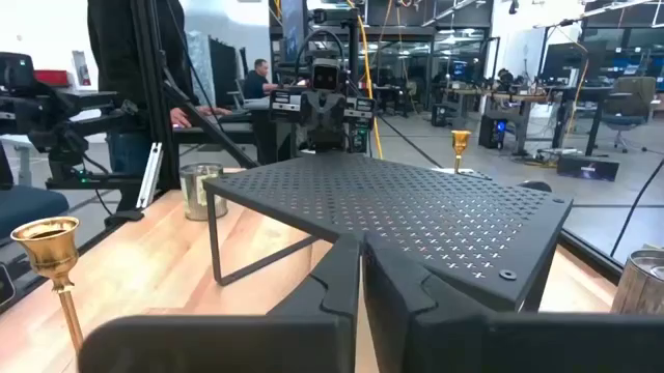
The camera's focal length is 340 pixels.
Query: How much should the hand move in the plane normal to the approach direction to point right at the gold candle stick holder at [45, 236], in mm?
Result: 184 mm to the left, then 43 mm down
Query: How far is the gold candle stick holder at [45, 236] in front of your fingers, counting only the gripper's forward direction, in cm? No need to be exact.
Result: about 8 cm
